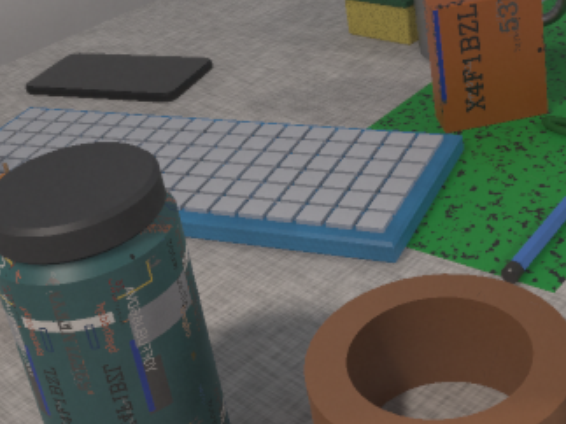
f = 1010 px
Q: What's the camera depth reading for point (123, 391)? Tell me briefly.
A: The camera is 0.378m from point (123, 391).
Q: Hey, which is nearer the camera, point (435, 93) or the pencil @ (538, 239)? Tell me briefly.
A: the pencil @ (538, 239)
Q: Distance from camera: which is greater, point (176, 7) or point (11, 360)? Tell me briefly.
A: My answer is point (176, 7).
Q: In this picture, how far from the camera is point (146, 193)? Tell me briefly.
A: I'd estimate 0.360m.
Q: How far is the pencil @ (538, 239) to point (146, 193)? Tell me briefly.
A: Approximately 0.261m.
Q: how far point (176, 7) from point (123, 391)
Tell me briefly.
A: Estimated: 0.687m.
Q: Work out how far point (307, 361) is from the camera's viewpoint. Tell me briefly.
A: 0.428m from the camera.
